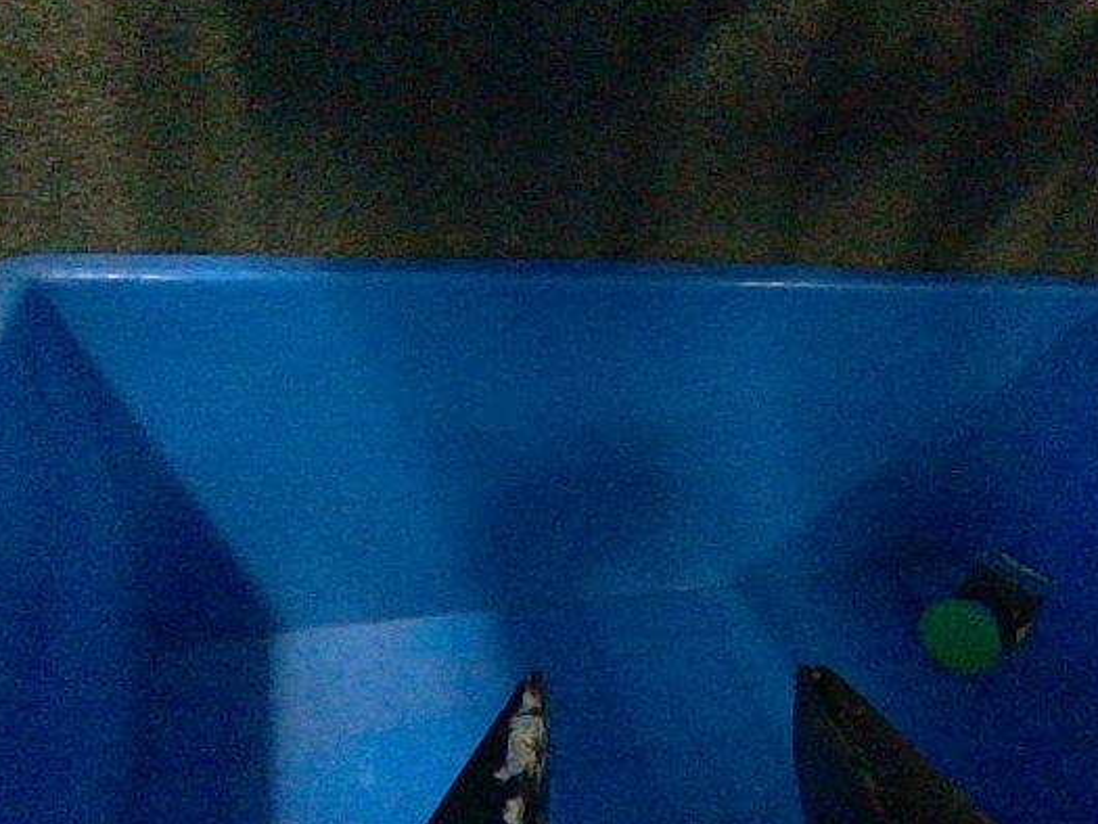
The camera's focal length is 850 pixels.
What gripper opening do I need for the green button? Use centimetres.
3.6 cm
